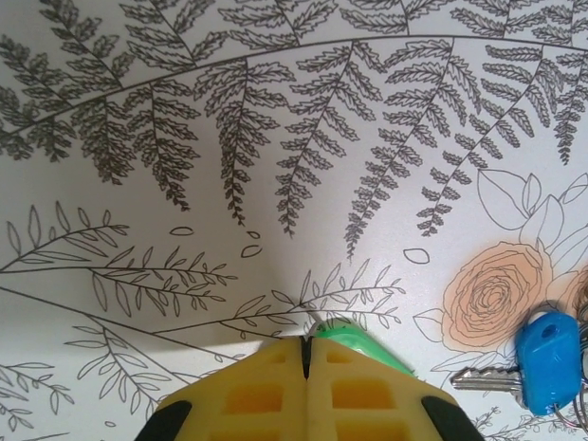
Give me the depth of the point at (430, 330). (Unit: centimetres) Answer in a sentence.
From where the picture was taken, the point at (430, 330) is about 11.4 centimetres away.
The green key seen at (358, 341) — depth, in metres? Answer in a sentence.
From the lens, the green key seen at (358, 341) is about 0.107 metres away.
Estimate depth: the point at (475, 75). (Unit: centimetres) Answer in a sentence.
The point at (475, 75) is at a depth of 8.7 centimetres.
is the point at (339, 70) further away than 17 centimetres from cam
no
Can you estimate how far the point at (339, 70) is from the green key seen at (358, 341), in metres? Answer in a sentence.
As the crow flies, the green key seen at (358, 341) to the point at (339, 70) is 0.074 metres.
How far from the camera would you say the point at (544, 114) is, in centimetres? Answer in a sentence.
From the lens, the point at (544, 114) is about 9.6 centimetres away.
